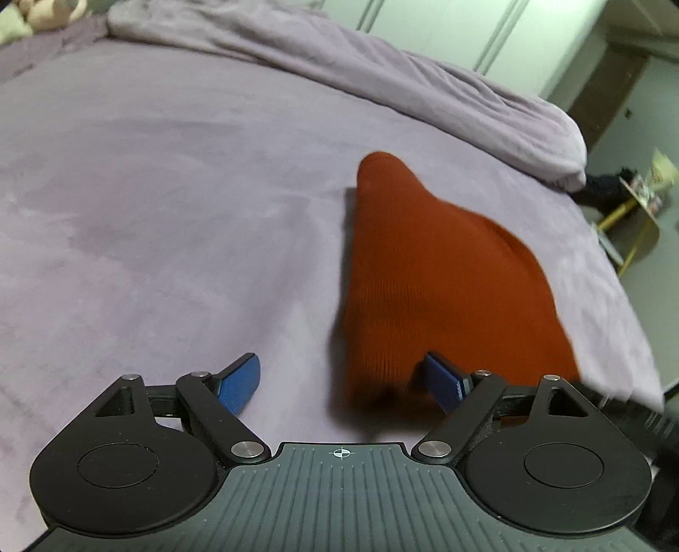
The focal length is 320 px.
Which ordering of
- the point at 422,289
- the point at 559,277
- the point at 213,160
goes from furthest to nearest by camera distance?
1. the point at 559,277
2. the point at 213,160
3. the point at 422,289

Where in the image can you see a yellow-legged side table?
(637, 203)

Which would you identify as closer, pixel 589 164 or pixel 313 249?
pixel 313 249

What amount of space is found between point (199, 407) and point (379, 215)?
193mm

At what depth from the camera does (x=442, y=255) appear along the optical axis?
0.216 meters

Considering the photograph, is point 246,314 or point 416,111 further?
point 416,111

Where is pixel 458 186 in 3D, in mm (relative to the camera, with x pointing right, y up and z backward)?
(185, 149, -461)

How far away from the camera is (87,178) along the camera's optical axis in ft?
0.690

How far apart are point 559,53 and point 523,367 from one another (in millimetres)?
2305

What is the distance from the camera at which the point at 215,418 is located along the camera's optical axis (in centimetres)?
7.3

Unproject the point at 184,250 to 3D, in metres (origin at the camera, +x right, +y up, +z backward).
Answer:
(-0.111, 0.022, -0.207)

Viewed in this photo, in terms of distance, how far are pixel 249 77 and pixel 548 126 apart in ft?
2.656

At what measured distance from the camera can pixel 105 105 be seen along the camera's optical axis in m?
0.297

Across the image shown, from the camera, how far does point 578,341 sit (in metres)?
0.314

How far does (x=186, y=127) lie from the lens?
1.029 ft

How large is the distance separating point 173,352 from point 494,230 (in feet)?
1.089

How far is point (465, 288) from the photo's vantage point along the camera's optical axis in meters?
0.205

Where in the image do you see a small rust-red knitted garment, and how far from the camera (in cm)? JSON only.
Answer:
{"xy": [433, 272], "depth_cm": 20.2}

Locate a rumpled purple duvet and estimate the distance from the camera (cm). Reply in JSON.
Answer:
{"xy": [381, 76], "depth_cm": 60.1}

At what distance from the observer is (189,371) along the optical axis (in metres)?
0.155

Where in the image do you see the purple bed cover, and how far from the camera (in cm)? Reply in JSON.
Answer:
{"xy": [170, 212], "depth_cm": 22.4}
